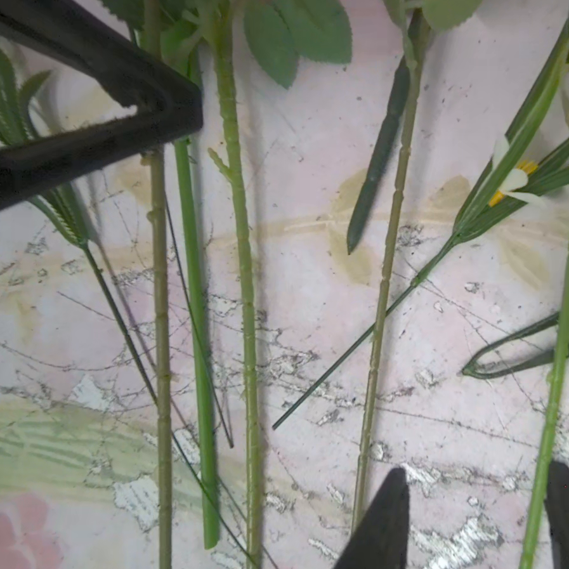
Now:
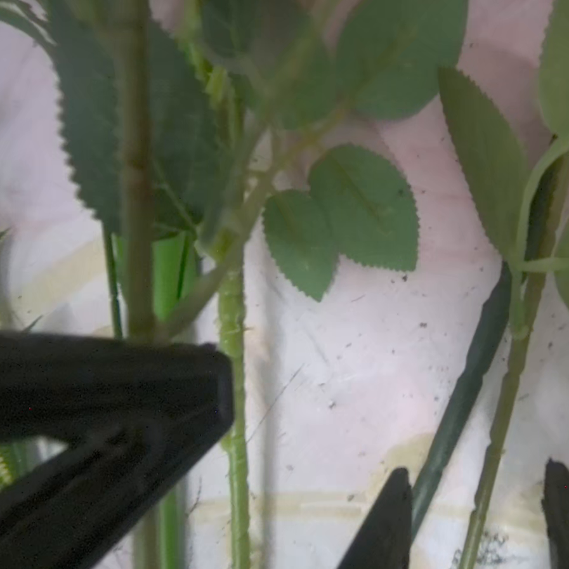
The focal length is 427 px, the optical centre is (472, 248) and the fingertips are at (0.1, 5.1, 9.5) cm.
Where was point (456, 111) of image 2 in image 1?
out of view
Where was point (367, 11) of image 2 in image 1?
out of view
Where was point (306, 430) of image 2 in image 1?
[284, 179]
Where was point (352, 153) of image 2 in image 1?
out of view
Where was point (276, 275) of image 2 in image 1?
[255, 76]
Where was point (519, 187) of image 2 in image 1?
out of view
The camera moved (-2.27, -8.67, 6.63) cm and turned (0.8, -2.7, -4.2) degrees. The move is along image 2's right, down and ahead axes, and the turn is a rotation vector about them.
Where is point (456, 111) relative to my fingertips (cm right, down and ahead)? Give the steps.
In image 1: out of view, so can't triangulate
Estimated depth ≈ 11.6 cm
Right of the camera ≈ -0.4 cm
Down from the camera ≈ -3.5 cm
From the fingertips = (right, down, depth) - fingertips = (-0.4, -3.5, 11.6) - (0.1, 5.1, 9.5) = (-0.5, -8.6, 2.1) cm
Between the fingers? no
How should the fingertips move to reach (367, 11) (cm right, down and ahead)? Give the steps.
In image 1: out of view, so can't triangulate
Estimated depth ≈ 13.4 cm
Right of the camera ≈ -3.3 cm
Down from the camera ≈ -6.9 cm
From the fingertips = (right, down, depth) - fingertips = (-3.3, -6.9, 13.4) - (0.1, 5.1, 9.5) = (-3.4, -12.0, 3.9) cm
Between the fingers? no
